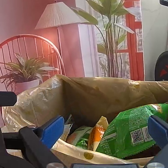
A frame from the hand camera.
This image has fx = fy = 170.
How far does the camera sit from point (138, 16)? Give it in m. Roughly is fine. 0.86 m
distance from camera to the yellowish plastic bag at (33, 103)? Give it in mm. 324 mm
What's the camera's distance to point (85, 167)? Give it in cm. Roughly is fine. 6 cm
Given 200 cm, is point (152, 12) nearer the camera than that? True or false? True
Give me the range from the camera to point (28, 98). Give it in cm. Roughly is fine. 32 cm
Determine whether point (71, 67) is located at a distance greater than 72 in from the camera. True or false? False
